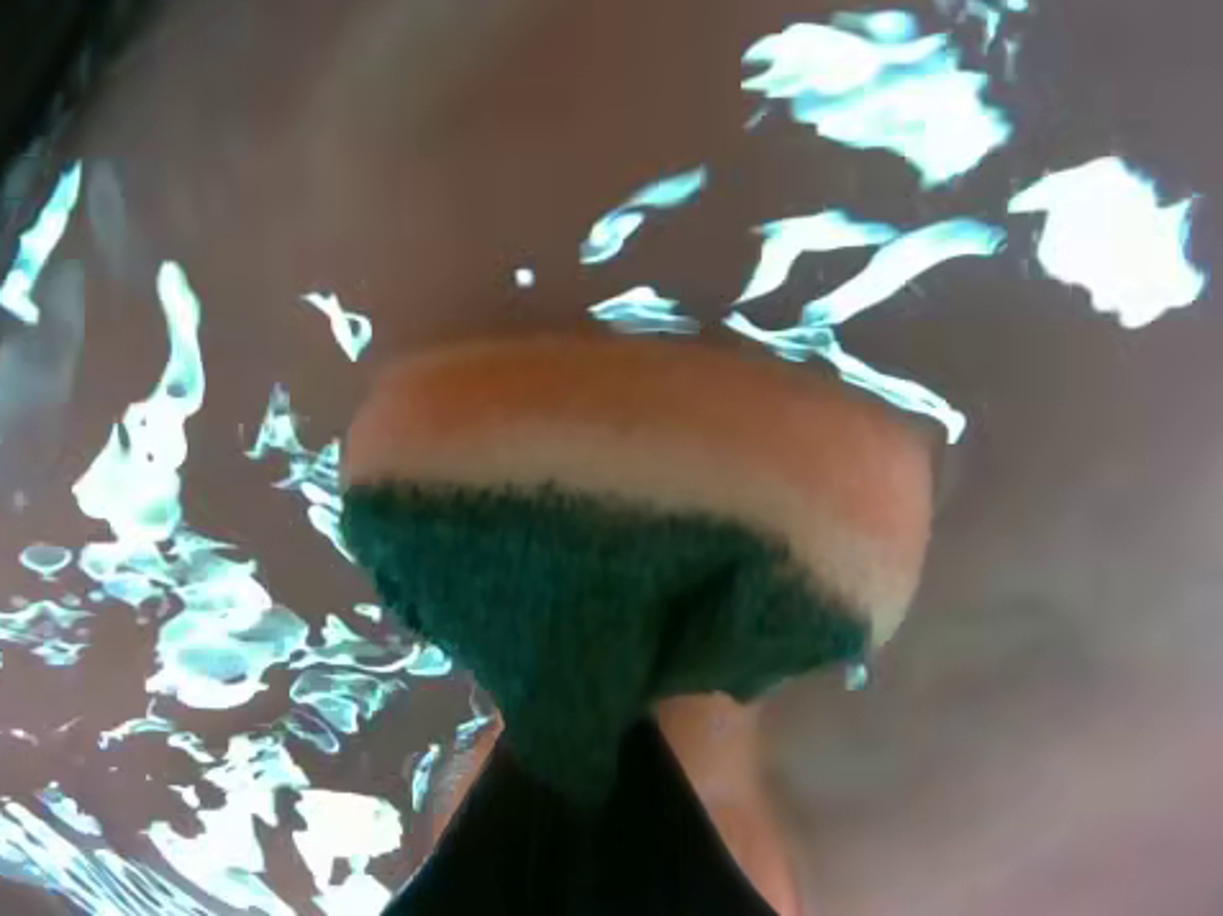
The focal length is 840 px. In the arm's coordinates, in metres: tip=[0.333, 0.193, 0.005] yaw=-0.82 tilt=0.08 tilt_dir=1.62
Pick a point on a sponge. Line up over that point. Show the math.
Sponge: pixel (637, 506)
Going straight down, the gripper lands at: (575, 718)
Offset right in the image ~ 0.006 m
Offset up in the image ~ 0.031 m
Image right, in the arm's axes = (cos(yaw), sin(yaw)) = (cos(-0.82), sin(-0.82)) = (0.682, -0.731)
Image up, in the arm's axes = (-sin(yaw), cos(yaw)) = (0.731, 0.682)
Move = offset right * image right + offset up * image up = 0.006 * (0.682, -0.731) + 0.031 * (0.731, 0.682) = (0.027, 0.017) m
New position = tip + move = (0.333, 0.193) + (0.027, 0.017) = (0.360, 0.210) m
Distance to move = sqrt(0.027**2 + 0.017**2) = 0.032 m
Lined up before moving (within 0.02 m)? 0.032 >= 0.02, so no
